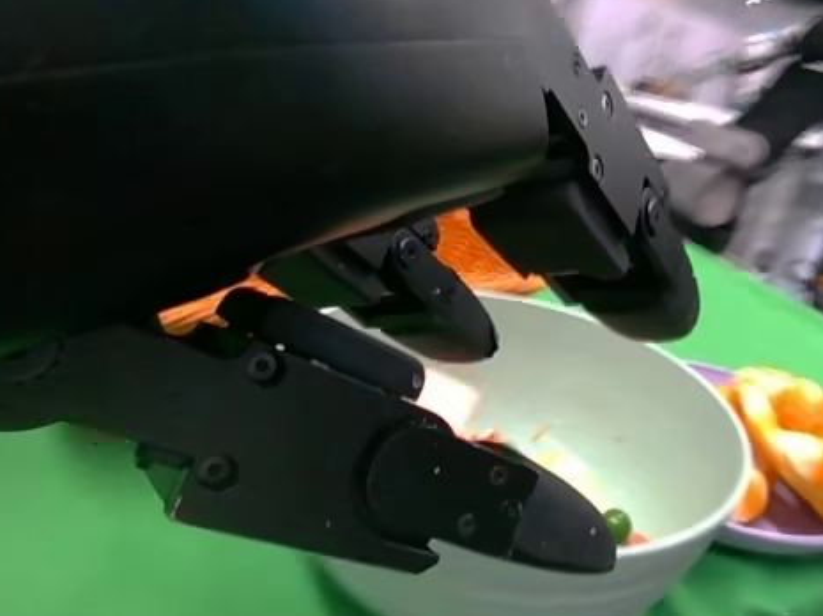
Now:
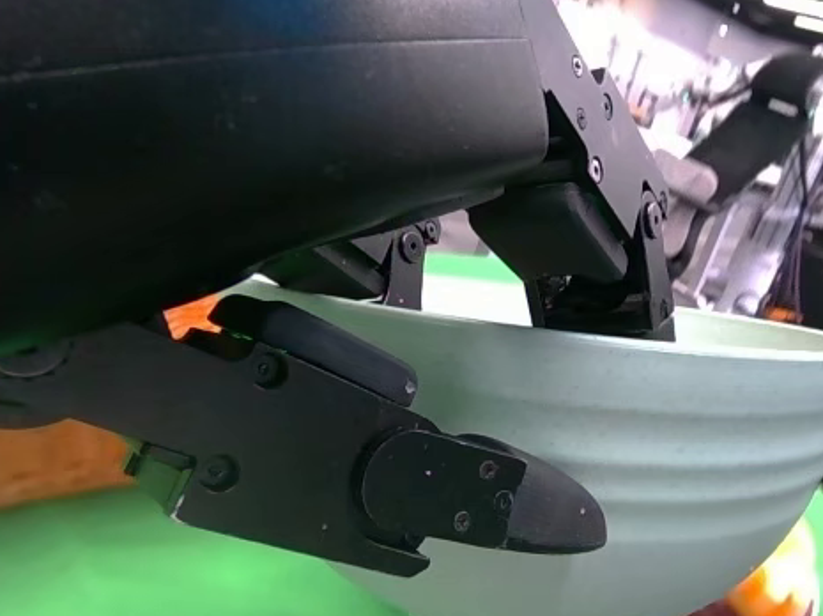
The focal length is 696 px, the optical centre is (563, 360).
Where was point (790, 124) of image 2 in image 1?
out of view
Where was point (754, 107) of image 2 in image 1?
[794, 70]
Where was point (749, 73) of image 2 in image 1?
[789, 37]
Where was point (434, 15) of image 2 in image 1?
moved
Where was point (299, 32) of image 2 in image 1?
on the gripper
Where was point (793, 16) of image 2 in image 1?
out of view
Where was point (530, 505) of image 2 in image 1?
moved
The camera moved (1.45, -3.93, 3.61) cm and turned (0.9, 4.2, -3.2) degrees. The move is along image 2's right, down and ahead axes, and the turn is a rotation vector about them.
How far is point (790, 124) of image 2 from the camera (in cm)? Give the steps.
In image 1: out of view, so can't triangulate
Estimated depth ≈ 208.7 cm
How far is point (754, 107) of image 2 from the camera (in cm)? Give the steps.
In image 1: (794, 70)
Lens distortion: small
Corrected for the turn = (794, 70) rotated by (-0.9, -4.2, 3.2) degrees = (752, 100)
Shift in y = 100 − 107 = -7 px, too small to triangulate
Estimated depth ≈ 219.0 cm
